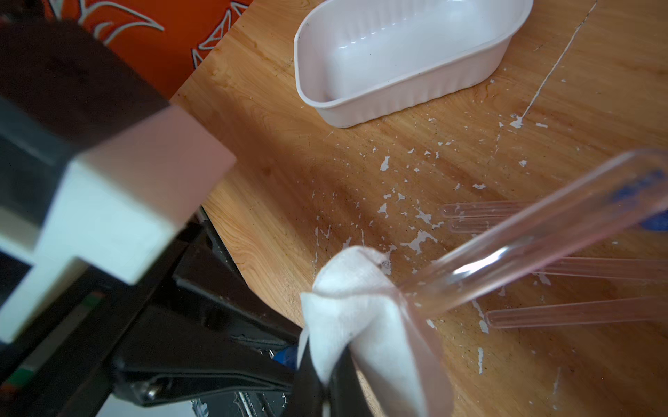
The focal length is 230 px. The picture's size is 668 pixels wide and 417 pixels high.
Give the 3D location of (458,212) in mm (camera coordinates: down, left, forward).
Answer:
(9, -138, 244)

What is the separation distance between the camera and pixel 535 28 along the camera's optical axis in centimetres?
27.2

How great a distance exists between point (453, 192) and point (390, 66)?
0.621 feet

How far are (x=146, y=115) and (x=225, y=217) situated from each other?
0.324 meters

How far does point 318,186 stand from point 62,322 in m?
0.255

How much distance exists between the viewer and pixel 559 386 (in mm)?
182

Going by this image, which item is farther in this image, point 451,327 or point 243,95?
point 243,95

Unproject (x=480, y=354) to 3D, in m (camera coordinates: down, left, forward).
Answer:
(0.124, -0.135, 0.205)

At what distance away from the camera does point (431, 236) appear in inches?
9.74

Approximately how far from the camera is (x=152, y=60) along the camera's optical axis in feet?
1.670

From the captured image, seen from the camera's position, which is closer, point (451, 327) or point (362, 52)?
point (451, 327)

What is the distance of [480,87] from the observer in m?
0.276

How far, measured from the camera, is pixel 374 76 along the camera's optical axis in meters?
0.332

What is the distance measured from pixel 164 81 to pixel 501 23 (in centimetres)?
64.2

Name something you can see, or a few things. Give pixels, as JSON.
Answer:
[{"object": "crumpled white tissue", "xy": [354, 307]}, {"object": "held tube", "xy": [524, 249]}]

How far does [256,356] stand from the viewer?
4.29 inches

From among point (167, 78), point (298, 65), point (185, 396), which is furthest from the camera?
point (167, 78)

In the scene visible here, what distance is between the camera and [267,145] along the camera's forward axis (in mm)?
374
